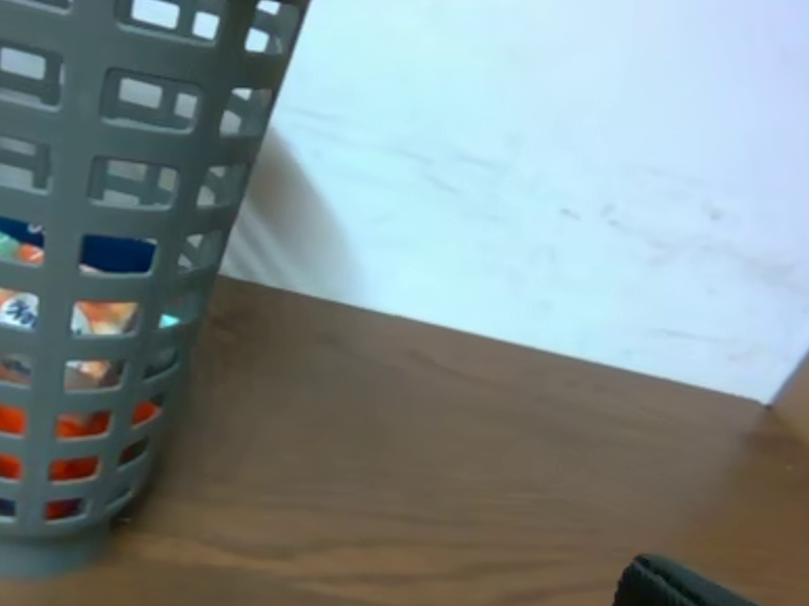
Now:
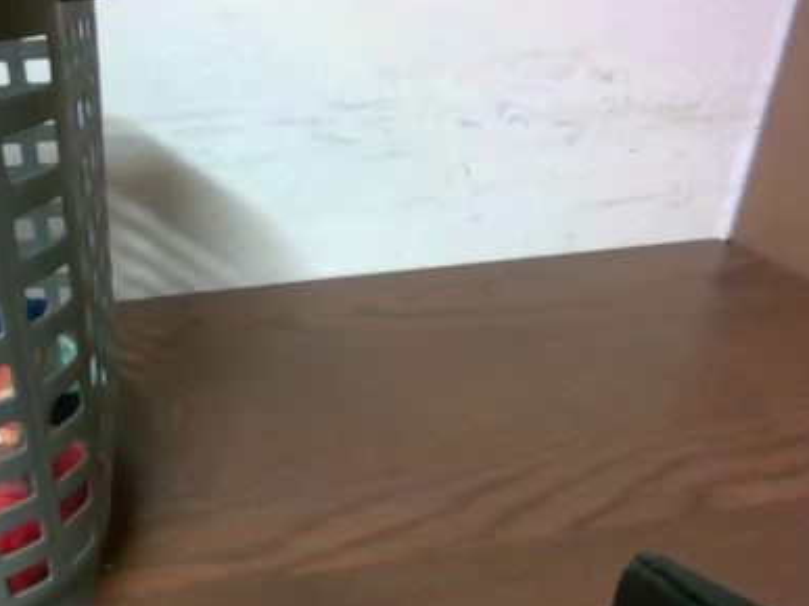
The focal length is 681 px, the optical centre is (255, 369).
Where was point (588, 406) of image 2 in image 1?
[606, 520]
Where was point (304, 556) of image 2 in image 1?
[310, 573]
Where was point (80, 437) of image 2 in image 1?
[164, 393]
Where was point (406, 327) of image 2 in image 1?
[450, 385]
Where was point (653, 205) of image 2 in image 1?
[711, 350]
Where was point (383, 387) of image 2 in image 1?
[417, 436]
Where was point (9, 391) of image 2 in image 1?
[124, 328]
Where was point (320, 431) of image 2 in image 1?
[349, 458]
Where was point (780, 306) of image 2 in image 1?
[805, 485]
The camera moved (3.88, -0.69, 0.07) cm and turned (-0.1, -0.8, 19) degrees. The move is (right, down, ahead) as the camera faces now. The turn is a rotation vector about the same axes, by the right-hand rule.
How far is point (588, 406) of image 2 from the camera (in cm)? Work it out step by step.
Same point in image 1: (606, 520)
Lens distortion: small
Corrected for the turn = (606, 520) rotated by (0.1, 0.8, -19) degrees = (648, 395)
Shift in x = 648 − 588 = 60 px
Pixels from centre = 648 − 255 = 393 px
Depth = (focal length × move right − pixels from centre × move ahead) / shift = (681 × 3.88 − 393 × 0.07) / 60 = (2642.28 − 27.51) / 60 = 2614.77 / 60 = 43.6 cm
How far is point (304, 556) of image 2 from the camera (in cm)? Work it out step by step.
Same point in image 1: (310, 573)
Lens distortion: small
Corrected for the turn = (310, 573) rotated by (0.1, 0.8, -19) degrees = (383, 541)
Shift in x = 383 − 304 = 79 px
Pixels from centre = 383 − 255 = 128 px
Depth = (focal length × move right − pixels from centre × move ahead) / shift = (681 × 3.88 − 128 × 0.07) / 79 = (2642.28 − 8.96) / 79 = 2633.32 / 79 = 33.3 cm
